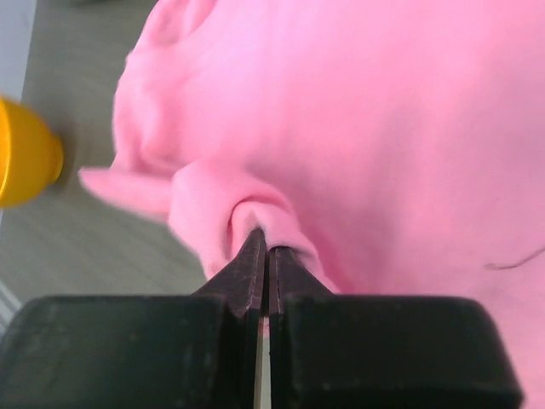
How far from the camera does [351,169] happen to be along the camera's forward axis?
183 millimetres

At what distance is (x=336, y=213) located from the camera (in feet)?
0.614

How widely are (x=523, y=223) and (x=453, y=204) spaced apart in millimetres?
28

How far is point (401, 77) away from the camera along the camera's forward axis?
169 millimetres

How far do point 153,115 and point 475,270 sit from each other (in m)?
0.225

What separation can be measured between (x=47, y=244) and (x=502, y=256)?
40.5 centimetres

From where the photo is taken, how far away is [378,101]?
175 mm

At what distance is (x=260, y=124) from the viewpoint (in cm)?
21.4

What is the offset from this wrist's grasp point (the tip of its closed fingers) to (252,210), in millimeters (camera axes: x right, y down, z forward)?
(-6, -15, -8)

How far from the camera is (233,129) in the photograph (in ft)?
0.738

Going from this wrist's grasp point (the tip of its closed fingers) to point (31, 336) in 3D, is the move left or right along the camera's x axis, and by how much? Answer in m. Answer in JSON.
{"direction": "left", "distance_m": 0.021}

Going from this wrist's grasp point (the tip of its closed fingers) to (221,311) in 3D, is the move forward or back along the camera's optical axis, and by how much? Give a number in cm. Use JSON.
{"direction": "back", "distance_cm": 11.1}

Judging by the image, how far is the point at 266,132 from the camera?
211 millimetres

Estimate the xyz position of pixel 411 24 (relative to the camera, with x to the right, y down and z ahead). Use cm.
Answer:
(6.9, -9.1, 16.6)

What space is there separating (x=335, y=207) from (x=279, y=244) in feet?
0.240

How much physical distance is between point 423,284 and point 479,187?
52mm

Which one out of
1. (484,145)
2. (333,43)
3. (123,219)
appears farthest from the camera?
(123,219)

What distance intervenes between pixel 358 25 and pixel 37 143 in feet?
0.959

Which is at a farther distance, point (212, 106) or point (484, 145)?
point (212, 106)

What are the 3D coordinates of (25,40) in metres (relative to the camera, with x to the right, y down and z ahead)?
(-0.287, -0.189, 0.382)

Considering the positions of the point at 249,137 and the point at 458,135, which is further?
the point at 249,137

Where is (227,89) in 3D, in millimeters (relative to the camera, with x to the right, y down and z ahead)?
(-31, -78, 227)

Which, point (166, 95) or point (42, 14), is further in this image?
point (42, 14)

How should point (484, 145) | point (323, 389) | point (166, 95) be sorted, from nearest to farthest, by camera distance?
point (323, 389)
point (484, 145)
point (166, 95)

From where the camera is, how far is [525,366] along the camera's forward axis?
14.3 centimetres

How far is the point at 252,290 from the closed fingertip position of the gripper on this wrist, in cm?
6.6

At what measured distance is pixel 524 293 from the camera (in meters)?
0.142
